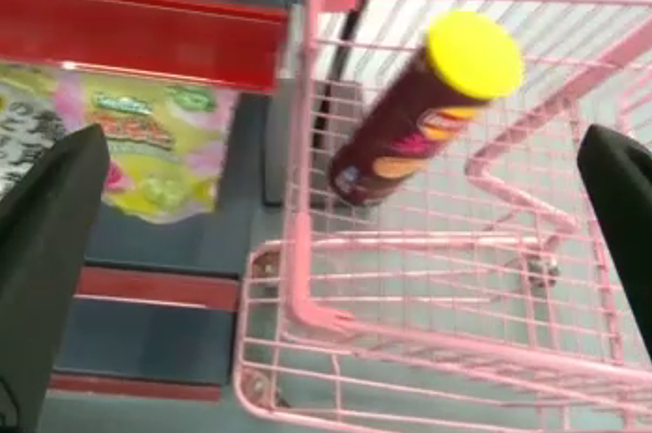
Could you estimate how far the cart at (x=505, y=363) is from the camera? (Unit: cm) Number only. 43.9
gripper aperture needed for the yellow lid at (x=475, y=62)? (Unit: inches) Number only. 2.8
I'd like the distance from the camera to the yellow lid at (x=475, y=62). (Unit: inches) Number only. 16.0
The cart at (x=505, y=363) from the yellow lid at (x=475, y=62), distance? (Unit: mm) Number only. 213
